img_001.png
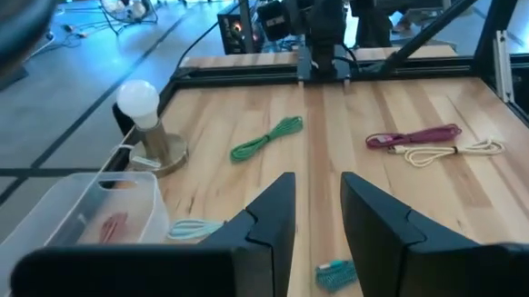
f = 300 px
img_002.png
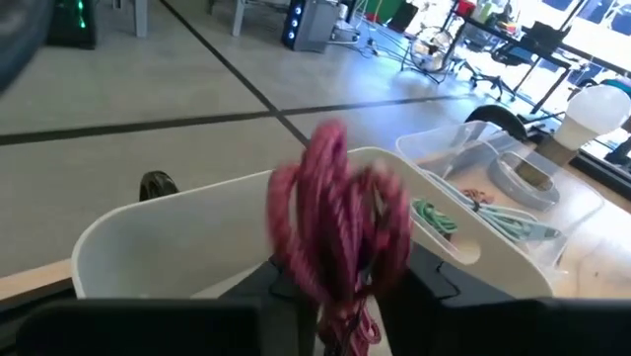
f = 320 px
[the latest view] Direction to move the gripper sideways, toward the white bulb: right.
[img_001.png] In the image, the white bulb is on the left.
